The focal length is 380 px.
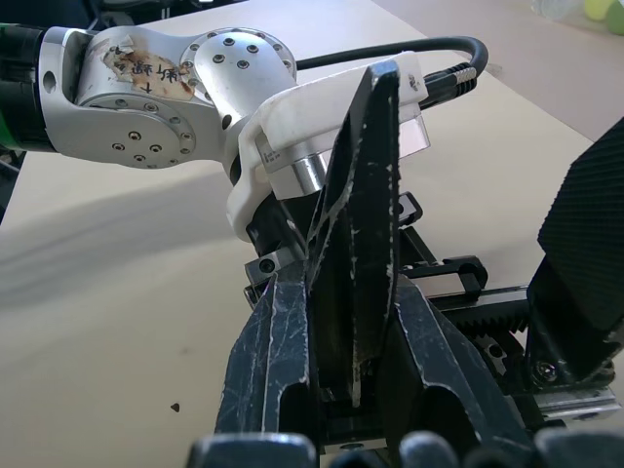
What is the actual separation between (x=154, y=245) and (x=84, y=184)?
3.87 inches

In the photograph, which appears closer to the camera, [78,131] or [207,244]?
[78,131]

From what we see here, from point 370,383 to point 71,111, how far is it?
170mm

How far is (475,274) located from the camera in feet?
0.38

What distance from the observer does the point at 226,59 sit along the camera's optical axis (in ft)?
0.58

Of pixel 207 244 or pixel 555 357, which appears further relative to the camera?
pixel 207 244

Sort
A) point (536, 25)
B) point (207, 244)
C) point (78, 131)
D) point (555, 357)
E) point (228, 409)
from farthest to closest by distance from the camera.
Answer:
point (536, 25)
point (207, 244)
point (78, 131)
point (555, 357)
point (228, 409)

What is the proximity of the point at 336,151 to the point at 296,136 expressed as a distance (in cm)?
3.6

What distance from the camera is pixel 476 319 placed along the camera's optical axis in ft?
0.36

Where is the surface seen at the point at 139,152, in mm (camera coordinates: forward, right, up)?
(188, -85, 40)

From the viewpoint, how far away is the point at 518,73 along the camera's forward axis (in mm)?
320

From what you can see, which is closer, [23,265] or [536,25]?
[23,265]

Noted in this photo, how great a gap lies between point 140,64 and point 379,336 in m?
0.17

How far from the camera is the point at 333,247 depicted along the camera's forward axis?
6.5 centimetres

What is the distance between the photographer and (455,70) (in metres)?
0.12

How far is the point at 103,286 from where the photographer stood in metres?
0.21

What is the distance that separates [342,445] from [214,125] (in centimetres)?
14.8

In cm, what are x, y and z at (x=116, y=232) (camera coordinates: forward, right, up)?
(24.4, -12.5, 0.1)

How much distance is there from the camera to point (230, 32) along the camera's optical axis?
0.600ft

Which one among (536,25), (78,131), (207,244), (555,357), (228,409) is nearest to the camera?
(228,409)

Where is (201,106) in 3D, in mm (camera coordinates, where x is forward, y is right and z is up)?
(173, -50, 57)

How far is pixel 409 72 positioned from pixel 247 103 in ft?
0.29

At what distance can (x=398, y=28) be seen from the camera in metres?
0.41
